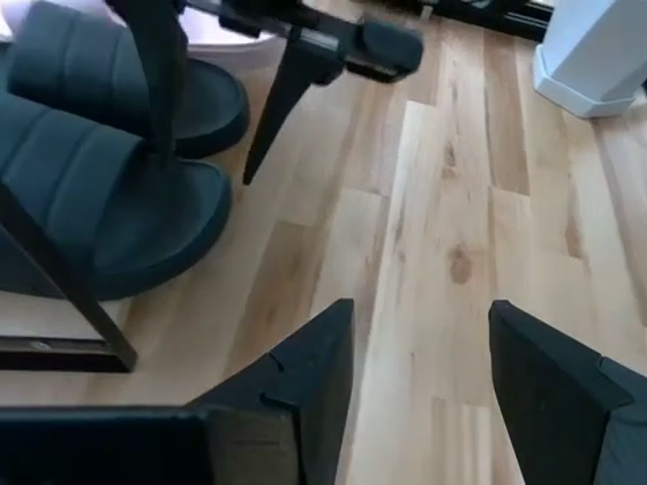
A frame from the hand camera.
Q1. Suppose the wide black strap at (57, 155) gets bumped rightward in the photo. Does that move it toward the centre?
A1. Yes

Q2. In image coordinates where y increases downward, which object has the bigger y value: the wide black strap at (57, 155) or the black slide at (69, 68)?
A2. The wide black strap

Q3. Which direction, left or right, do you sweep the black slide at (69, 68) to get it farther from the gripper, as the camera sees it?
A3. Left

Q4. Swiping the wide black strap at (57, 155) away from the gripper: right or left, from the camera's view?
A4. Left

